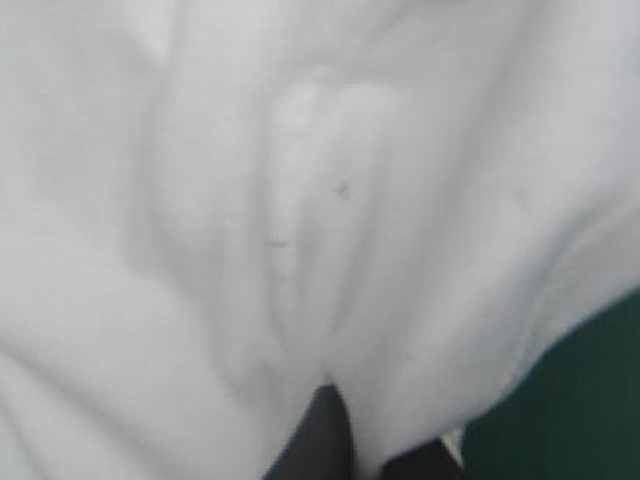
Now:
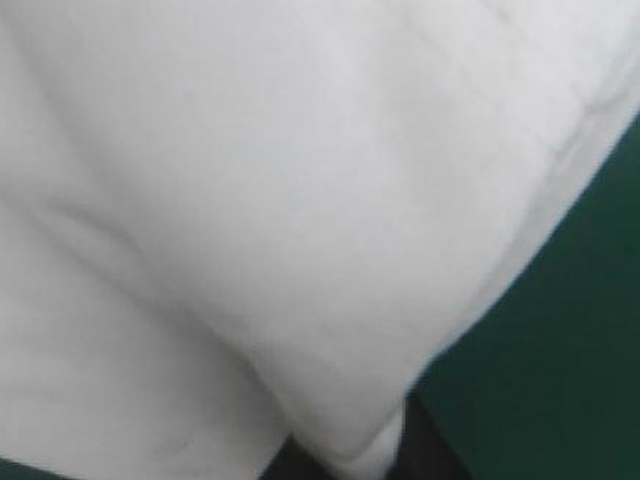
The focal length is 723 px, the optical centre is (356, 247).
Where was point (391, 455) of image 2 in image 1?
on the gripper
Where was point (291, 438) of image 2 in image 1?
on the gripper
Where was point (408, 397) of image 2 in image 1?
on the gripper
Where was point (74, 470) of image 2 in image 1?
out of view
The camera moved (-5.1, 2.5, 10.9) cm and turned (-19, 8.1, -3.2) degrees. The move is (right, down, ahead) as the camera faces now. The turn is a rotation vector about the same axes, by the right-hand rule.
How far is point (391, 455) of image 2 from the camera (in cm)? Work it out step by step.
Match in image 1: it moves with the camera, so can't triangulate
Estimated depth ≈ 9.6 cm
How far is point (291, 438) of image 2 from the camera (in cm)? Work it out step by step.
Match in image 1: it moves with the camera, so can't triangulate
Estimated depth ≈ 9.9 cm
